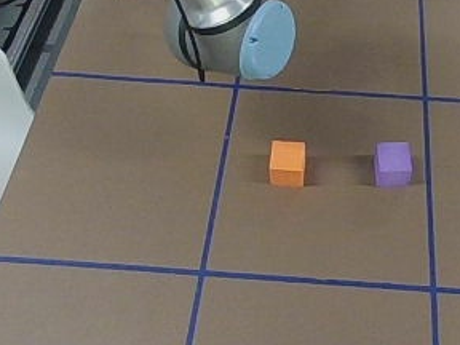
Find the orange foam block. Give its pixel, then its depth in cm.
(288, 158), 107.7 cm
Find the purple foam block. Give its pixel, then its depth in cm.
(393, 158), 108.2 cm
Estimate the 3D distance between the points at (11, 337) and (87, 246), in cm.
17.8
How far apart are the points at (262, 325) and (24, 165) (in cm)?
56.0
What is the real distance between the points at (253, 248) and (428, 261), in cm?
30.9
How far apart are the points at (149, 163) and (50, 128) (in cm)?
22.6
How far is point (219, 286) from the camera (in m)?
1.007
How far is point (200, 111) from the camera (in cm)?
121.3
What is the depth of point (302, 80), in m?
1.261
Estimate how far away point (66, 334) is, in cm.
95.8
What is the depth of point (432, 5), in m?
1.393
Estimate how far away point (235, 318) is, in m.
0.976
